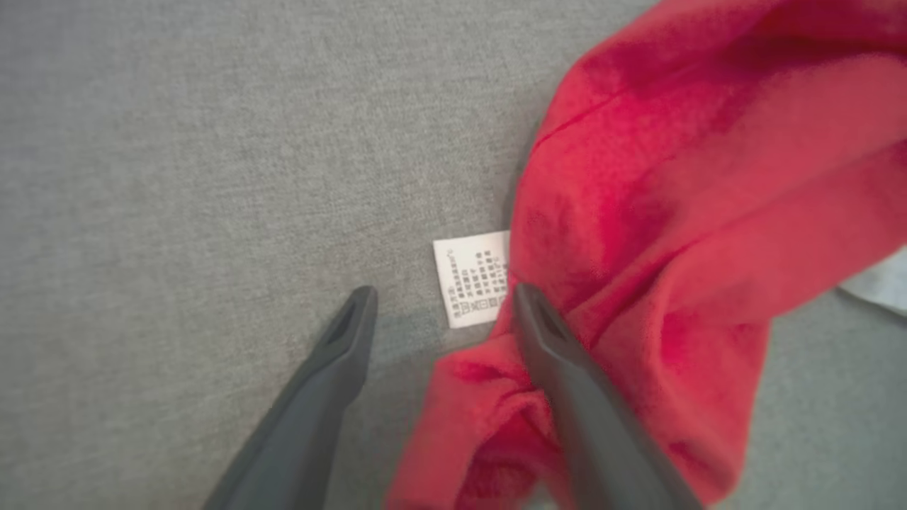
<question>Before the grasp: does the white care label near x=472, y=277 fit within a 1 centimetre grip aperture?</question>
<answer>no</answer>
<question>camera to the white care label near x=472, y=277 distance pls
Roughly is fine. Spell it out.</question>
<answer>ten centimetres</answer>
